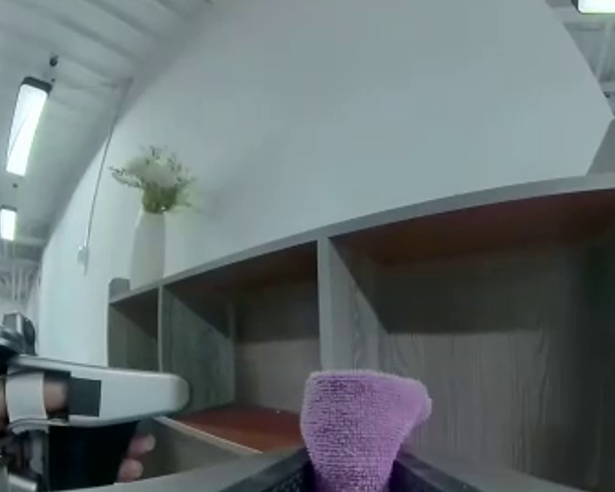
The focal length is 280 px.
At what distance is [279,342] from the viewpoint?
1.357ft

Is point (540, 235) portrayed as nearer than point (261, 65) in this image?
Yes

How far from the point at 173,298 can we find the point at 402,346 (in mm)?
350

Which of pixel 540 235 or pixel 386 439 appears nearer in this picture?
pixel 386 439

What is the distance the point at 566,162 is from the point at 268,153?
0.479 metres

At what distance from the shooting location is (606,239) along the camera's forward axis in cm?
17.4

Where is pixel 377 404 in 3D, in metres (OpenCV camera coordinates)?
(0.023, 0.054, 0.083)

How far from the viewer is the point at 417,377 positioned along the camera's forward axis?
278 millimetres

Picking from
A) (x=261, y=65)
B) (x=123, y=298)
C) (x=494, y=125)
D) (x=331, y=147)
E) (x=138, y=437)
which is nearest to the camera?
(x=138, y=437)

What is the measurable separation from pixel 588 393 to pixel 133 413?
15.24 inches

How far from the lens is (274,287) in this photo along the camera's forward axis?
444mm

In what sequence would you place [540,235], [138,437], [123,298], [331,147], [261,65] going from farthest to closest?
[261,65] > [123,298] > [331,147] > [540,235] > [138,437]

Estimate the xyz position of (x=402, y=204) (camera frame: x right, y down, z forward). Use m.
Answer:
(0.123, -0.057, 0.354)

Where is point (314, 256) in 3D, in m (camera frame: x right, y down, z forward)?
(0.007, 0.010, 0.291)

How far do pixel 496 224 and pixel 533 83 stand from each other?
0.274m

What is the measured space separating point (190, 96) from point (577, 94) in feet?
3.294

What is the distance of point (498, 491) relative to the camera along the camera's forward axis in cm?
4.4

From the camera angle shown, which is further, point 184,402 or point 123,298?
point 123,298

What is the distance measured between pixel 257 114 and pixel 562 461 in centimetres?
77.0

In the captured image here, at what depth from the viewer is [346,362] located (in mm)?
222

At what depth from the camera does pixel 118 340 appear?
570 mm

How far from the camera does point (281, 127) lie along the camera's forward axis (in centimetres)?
54.2

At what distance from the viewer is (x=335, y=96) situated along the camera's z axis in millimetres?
483
